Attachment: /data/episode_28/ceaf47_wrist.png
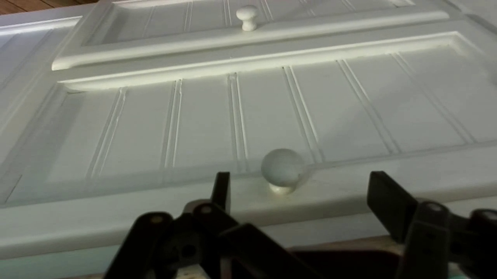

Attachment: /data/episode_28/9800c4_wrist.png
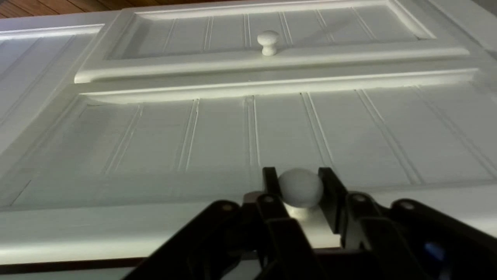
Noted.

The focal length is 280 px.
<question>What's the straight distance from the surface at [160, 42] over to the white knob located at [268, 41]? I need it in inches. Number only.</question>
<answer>6.6</answer>
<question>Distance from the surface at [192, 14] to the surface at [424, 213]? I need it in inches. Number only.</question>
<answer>17.1</answer>
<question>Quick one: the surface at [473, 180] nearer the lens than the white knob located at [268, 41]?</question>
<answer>Yes</answer>
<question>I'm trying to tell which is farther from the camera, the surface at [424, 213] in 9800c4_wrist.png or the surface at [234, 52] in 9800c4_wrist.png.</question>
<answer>surface at [234, 52] in 9800c4_wrist.png</answer>
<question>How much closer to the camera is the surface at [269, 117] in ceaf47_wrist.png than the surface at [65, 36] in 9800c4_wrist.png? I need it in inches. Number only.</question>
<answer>8.2</answer>
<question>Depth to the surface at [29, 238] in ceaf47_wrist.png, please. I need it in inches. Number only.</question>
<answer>6.9</answer>
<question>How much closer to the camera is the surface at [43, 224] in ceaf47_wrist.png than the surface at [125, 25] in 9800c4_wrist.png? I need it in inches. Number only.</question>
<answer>9.6</answer>
